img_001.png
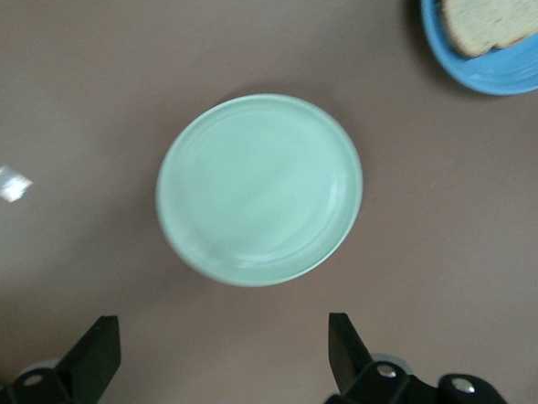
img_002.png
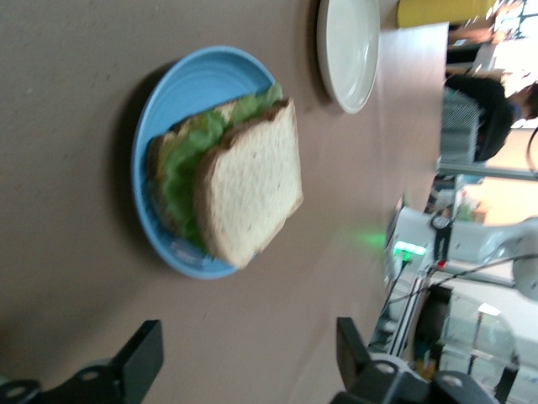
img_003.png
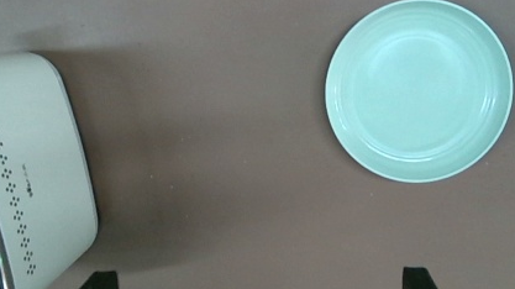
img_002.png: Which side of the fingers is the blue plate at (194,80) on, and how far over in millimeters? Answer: Just about 54 mm left.
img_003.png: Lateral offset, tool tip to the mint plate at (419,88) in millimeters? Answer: 148 mm right to line up with the mint plate at (419,88).
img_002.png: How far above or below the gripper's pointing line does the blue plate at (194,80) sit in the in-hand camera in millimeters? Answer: 156 mm up in the wrist view.
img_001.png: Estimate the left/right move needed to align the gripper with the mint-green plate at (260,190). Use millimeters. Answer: Should be 22 mm right.
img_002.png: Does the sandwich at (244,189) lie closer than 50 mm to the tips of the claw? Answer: nope
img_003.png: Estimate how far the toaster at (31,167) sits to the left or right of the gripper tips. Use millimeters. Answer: 241 mm left, more or less.
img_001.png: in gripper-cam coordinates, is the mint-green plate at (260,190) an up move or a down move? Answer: Up, in the camera frame.
